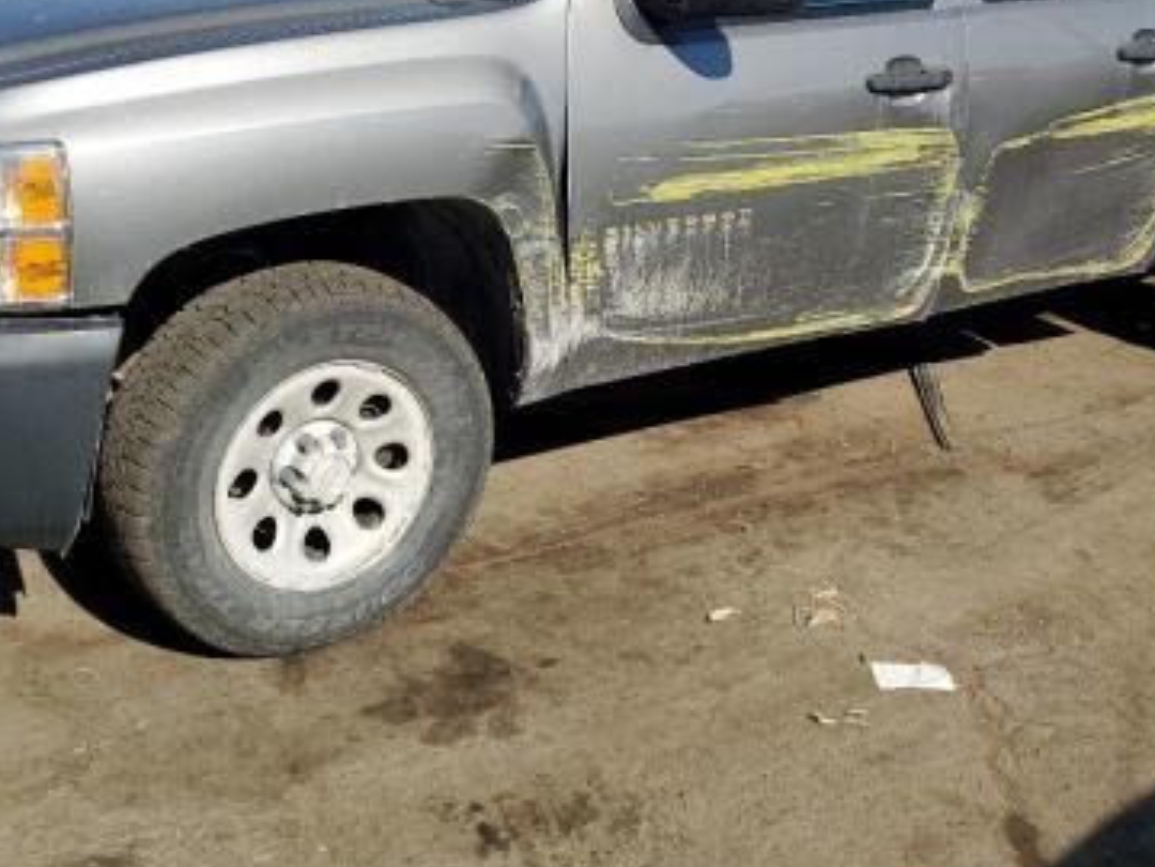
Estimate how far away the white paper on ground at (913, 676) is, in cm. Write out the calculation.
Edge pixels: (871, 676), (953, 677)
Actual size ≈ 17.5 cm
Apparent size = √((953 − 871)² + (677 − 676)²) = 82 px
Focal length ≈ 1710 px
Distance = focal length × actual size / apparent size = 1710 × 17.5 / 82 = 364.9 cm
